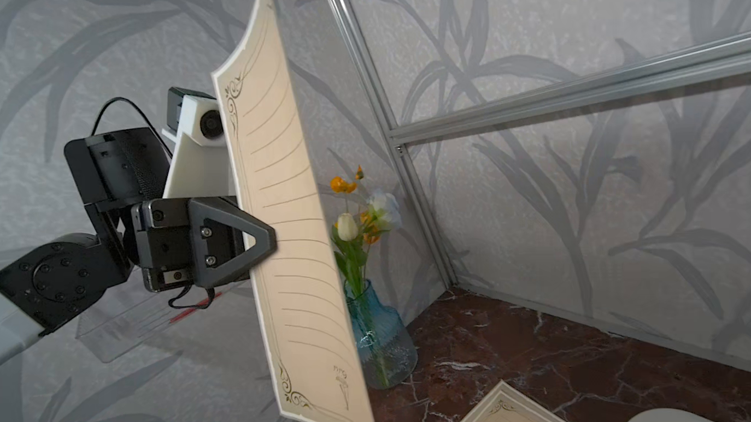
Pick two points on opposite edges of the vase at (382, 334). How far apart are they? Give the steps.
Real span ≈ 19.5 cm
Opposite edges: (371, 285), (395, 385)
Span in pixels = √((395 - 371)² + (385 - 285)²) = 103 px
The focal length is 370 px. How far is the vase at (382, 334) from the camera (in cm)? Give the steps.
Distance from the camera = focal length × real span / span in pixels = 370 × 19.5 / 103 = 70.0 cm
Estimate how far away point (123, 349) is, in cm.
63.3
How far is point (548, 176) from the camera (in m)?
0.63
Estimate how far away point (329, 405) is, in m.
0.26
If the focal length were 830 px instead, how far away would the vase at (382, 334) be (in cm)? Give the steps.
Distance from the camera = focal length × real span / span in pixels = 830 × 19.5 / 103 = 157.1 cm
